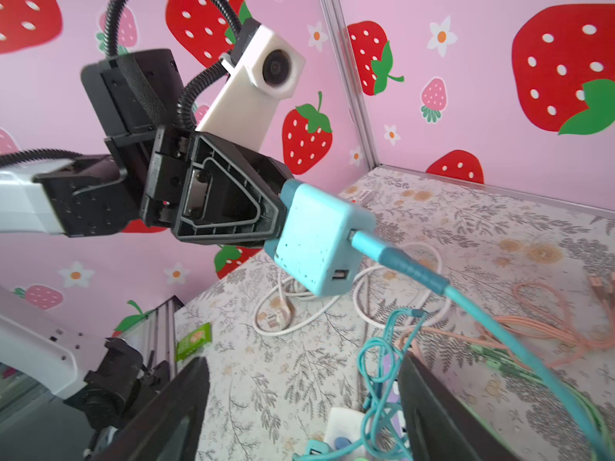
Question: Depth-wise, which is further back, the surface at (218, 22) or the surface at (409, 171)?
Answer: The farther one is the surface at (409, 171).

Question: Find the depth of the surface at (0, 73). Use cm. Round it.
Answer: Around 45 cm.

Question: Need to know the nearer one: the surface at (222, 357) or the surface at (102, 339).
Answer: The closer one is the surface at (102, 339).

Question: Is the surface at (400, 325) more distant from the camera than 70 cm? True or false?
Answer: False.

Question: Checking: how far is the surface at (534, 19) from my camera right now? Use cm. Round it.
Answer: Maybe 39 cm.

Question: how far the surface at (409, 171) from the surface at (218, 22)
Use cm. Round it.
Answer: Just about 60 cm.

